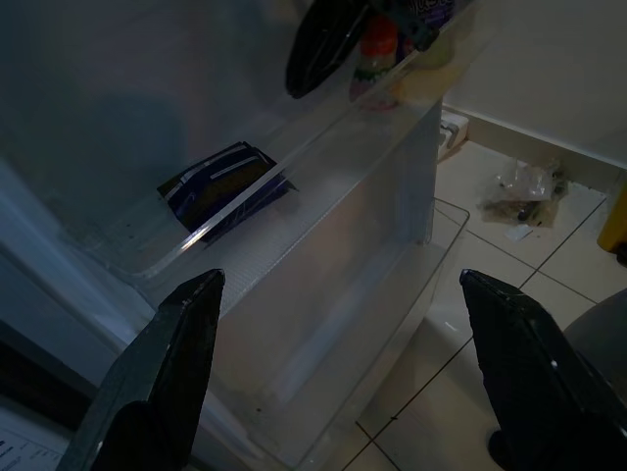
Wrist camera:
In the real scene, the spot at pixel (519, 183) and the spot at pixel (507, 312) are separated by 94.4 cm, point to point.
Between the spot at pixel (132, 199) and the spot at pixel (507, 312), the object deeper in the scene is the spot at pixel (132, 199).
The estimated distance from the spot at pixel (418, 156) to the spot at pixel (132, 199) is 36.7 cm.
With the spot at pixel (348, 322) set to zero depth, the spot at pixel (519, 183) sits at 38.0 cm.
